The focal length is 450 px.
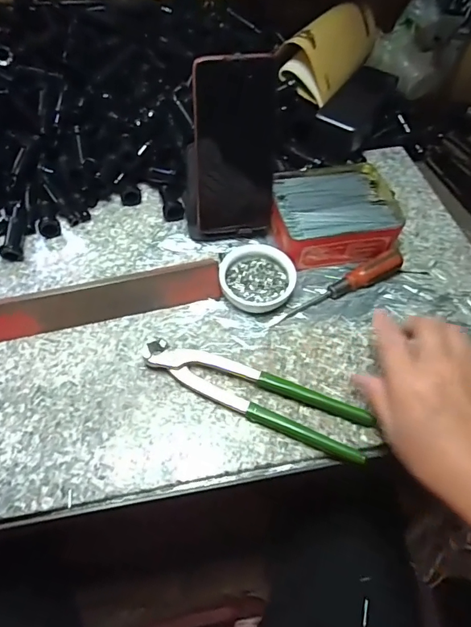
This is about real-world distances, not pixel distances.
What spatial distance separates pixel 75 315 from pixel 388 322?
0.926 feet

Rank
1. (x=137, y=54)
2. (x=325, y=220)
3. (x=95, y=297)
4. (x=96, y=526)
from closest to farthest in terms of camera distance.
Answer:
1. (x=95, y=297)
2. (x=325, y=220)
3. (x=137, y=54)
4. (x=96, y=526)

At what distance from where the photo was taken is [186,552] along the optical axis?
937mm

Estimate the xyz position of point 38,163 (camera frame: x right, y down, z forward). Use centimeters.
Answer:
(-23.5, -18.0, 51.1)

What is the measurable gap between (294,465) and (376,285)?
7.87 inches

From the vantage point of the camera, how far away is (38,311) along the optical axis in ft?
1.379

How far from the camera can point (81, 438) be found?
37.8cm

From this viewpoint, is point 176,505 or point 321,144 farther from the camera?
point 176,505

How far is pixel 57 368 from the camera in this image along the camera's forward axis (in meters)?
0.409

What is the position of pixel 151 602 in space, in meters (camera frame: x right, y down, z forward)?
(-0.166, 0.557, 0.911)

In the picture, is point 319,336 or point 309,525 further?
point 309,525

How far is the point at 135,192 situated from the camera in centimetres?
51.1

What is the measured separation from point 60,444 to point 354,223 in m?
0.348

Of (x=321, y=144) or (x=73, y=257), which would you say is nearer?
(x=73, y=257)

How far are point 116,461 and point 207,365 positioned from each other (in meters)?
0.112

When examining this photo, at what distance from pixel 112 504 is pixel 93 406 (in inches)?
3.18

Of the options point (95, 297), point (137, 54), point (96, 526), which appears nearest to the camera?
point (95, 297)

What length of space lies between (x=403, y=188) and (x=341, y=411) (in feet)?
1.004

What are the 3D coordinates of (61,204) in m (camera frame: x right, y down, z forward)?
(-0.199, -0.126, 0.495)

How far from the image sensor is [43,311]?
1.383ft

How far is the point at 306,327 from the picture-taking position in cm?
44.7

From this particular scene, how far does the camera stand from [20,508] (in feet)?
1.139

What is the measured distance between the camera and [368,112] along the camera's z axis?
0.543m
